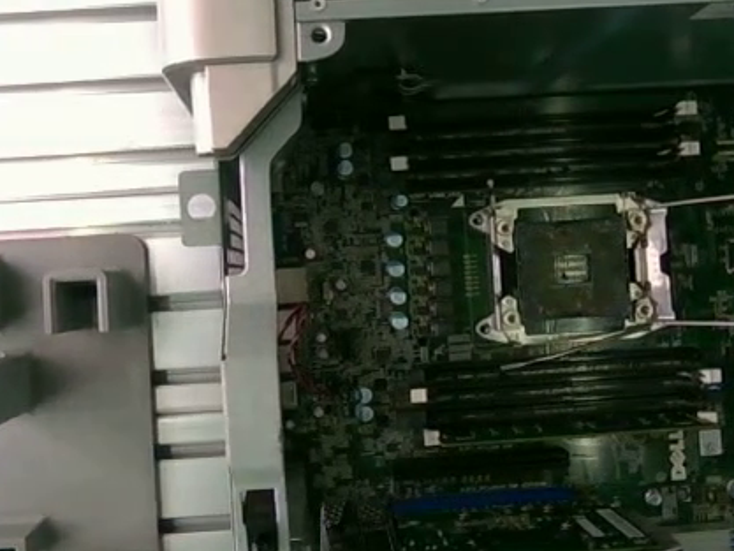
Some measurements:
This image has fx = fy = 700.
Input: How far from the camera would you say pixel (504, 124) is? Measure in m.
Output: 0.365
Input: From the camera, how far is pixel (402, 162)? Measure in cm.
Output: 34.4
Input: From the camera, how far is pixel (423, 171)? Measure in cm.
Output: 36.0
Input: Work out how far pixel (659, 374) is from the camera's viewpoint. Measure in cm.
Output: 37.0
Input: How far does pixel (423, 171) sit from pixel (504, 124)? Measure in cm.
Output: 4.9
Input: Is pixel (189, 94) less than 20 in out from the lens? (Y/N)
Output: Y
